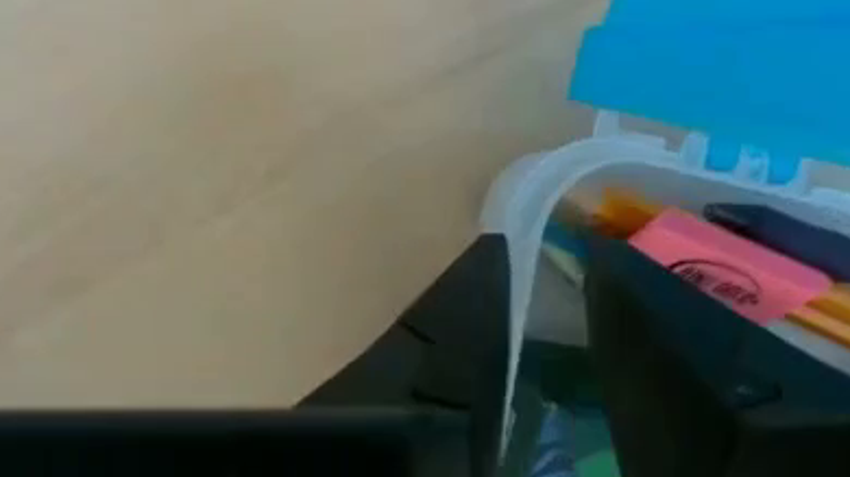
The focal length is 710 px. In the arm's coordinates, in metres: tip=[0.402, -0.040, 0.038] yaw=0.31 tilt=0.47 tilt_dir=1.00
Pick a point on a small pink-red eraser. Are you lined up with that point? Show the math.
Small pink-red eraser: at (724, 271)
Where the gripper would land: (461, 235)
Gap right in the picture ≈ 0.049 m
Gap up in the picture ≈ -0.007 m
Picture right, in the arm's axes = (cos(yaw), sin(yaw)) = (cos(0.31), sin(0.31)) = (0.952, 0.305)
Picture up, in the arm's axes = (-sin(yaw), cos(yaw)) = (-0.305, 0.952)
Move = gap right × picture right + gap up × picture up = 0.049 × (0.952, 0.305) + (-0.007) × (-0.305, 0.952) = (0.049, 0.008) m
Goal = tip + move = (0.402, -0.040) + (0.049, 0.008) = (0.451, -0.032) m
Distance to move = √(0.049² + 0.008²) = 0.050 m
Lined up (within 0.02 m)? 0.050 ≥ 0.02, so no
